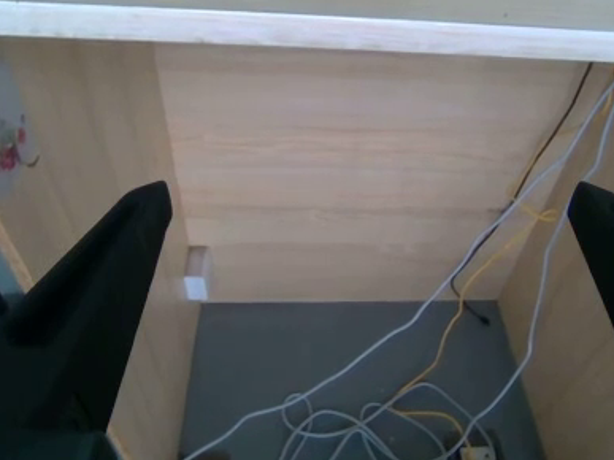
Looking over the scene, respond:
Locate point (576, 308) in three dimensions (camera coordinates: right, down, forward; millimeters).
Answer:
(511, 150, 955)

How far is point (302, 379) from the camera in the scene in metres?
1.157

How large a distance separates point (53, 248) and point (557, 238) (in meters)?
0.903

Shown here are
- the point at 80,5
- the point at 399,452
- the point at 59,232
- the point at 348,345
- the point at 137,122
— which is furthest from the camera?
the point at 348,345

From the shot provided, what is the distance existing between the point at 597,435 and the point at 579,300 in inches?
9.41

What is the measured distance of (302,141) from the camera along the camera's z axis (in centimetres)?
93.1

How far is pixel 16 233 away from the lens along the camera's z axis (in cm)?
45.3

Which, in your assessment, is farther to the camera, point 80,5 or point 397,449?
point 397,449

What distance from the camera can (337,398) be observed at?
1134 mm

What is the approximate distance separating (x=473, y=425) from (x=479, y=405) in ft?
0.166

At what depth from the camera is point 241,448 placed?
3.513 feet

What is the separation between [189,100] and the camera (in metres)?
0.859

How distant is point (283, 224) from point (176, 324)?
0.287 m

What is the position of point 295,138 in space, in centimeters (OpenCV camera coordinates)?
(-1.9, -16.1, 92.7)

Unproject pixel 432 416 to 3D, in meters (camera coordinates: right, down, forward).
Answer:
(0.272, 0.405, 1.114)

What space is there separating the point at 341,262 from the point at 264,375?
0.303 metres

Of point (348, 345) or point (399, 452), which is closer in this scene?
point (399, 452)

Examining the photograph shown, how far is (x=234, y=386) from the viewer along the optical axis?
3.766 ft

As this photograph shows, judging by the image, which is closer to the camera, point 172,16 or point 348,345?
point 172,16

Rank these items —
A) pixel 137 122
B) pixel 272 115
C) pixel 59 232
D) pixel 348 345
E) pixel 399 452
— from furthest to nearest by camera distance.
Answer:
pixel 348 345
pixel 399 452
pixel 272 115
pixel 137 122
pixel 59 232

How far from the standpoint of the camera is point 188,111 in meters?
0.876

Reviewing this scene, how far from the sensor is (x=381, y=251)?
1.160 m

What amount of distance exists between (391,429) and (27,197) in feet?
2.919
